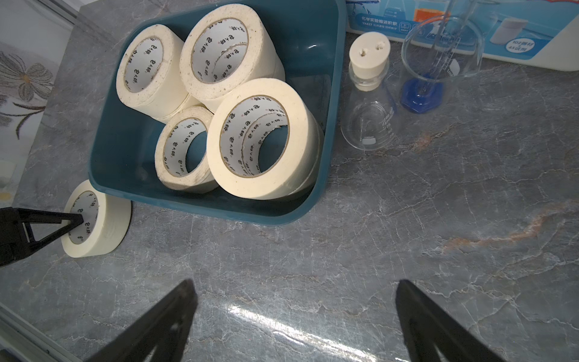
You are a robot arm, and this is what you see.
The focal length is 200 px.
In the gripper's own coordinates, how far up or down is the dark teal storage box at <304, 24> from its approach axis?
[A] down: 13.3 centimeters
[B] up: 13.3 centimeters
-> [B] up: 13.3 centimeters
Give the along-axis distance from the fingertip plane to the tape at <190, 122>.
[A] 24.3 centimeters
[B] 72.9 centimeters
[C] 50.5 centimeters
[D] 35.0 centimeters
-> [A] 24.3 centimeters
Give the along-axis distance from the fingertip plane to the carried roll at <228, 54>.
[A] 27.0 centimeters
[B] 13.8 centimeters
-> [A] 27.0 centimeters
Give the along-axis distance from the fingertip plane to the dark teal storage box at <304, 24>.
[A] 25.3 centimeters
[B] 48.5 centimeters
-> [A] 25.3 centimeters
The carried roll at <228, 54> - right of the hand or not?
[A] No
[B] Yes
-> [A] No
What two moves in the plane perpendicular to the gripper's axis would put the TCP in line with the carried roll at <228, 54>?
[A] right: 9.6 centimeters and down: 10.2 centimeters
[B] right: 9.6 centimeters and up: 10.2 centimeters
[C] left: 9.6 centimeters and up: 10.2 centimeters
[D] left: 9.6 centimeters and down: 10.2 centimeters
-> [C] left: 9.6 centimeters and up: 10.2 centimeters
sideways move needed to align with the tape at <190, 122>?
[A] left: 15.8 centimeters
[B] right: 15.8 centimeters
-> [A] left: 15.8 centimeters
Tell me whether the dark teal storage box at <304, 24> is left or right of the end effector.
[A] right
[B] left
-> [A] right
